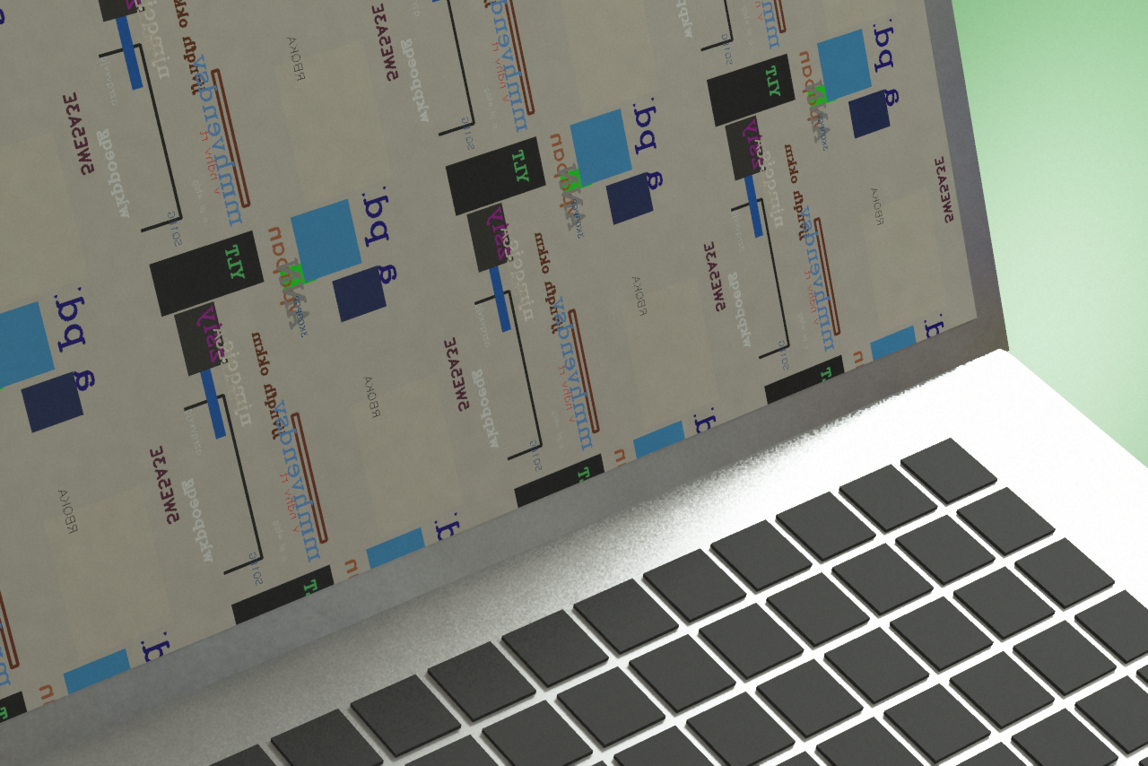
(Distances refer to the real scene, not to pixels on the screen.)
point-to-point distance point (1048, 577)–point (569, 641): 11 centimeters.
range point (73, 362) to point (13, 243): 3 centimeters.
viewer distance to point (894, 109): 68 centimeters.
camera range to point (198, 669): 59 centimeters.
